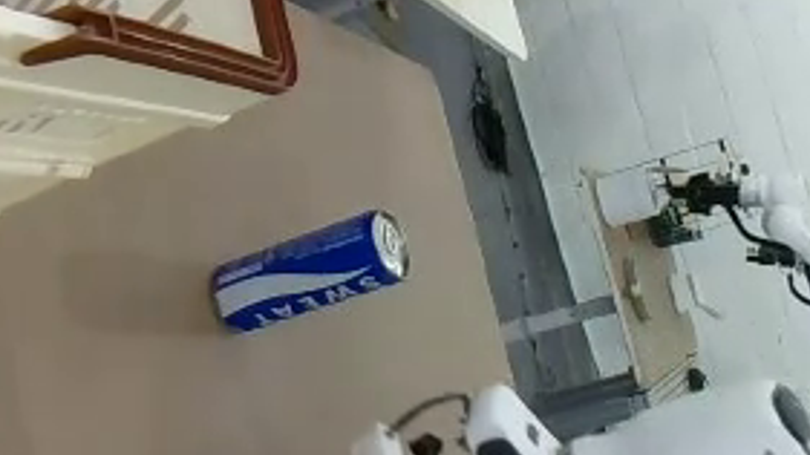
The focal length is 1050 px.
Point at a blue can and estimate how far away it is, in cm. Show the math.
Location: (350, 260)
Opposite edges: (217, 307), (401, 240)
Size in pixels = sqrt((401 - 217)^2 + (307 - 240)^2) = 196 px
Physical size: about 13.8 cm
Depth = focal length * physical size / size in pixels = 1050 * 13.8 / 196 = 73.9 cm
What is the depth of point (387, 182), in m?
1.102
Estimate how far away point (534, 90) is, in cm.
448.9
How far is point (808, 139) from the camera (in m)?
4.147
